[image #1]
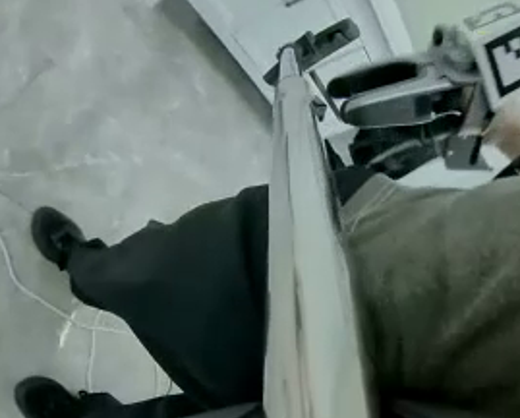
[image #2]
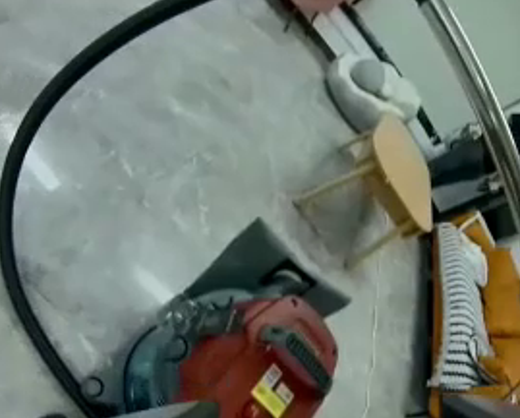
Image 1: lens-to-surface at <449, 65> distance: 21.4 cm
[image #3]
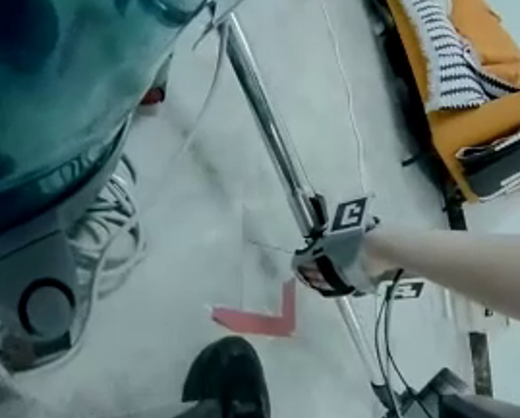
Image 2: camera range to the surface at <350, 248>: 149.7 cm
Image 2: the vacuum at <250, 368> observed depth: 36.2 cm
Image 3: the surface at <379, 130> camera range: 101.7 cm
